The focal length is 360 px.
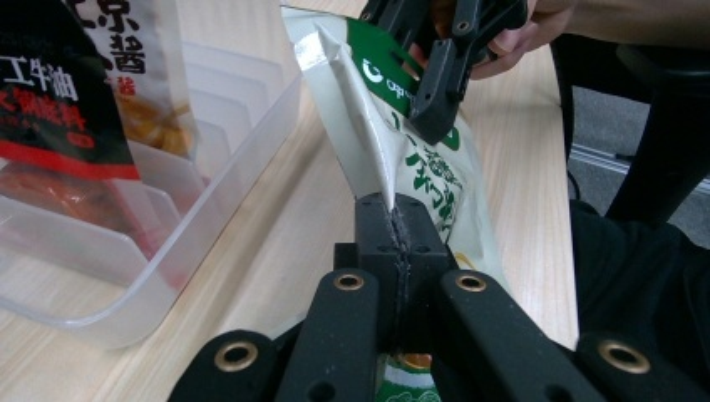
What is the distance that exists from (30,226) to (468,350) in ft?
0.683

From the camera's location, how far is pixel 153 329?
18.4cm

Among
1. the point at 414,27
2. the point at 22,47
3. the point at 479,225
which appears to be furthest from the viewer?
the point at 414,27

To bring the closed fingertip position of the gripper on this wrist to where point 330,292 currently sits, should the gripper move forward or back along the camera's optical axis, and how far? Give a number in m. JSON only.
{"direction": "back", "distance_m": 0.043}

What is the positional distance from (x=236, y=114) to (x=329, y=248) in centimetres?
10.0

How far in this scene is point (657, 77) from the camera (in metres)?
0.292

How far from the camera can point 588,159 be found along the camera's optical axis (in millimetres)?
1394

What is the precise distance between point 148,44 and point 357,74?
0.343ft

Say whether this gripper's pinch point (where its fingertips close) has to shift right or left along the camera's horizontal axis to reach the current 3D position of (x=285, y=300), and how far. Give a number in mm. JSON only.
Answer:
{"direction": "left", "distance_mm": 49}

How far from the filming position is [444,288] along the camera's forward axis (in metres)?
0.072

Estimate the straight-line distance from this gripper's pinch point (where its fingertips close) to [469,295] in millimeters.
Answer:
46

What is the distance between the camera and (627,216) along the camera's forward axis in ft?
1.385

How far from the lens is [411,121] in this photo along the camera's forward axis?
0.148 meters

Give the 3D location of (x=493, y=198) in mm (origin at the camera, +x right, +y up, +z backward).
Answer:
(104, 1, -268)

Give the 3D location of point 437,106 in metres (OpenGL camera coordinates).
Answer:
(0.036, 0.039, -0.152)

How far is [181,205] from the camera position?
195mm

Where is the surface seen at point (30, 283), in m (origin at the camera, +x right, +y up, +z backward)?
(-0.179, -0.046, -0.200)

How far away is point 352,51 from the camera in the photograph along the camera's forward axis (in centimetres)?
13.4

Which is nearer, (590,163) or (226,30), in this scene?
(226,30)

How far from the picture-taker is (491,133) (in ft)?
1.047

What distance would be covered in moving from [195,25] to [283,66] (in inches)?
2.98

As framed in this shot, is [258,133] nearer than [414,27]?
No

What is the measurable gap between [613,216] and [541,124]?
0.204 m

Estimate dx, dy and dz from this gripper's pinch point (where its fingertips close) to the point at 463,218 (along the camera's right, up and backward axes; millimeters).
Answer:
(37, -1, -44)

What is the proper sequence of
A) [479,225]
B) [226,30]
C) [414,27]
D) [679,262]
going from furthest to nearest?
[679,262], [226,30], [414,27], [479,225]

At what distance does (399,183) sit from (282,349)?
0.080m

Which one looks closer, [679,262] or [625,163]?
[679,262]
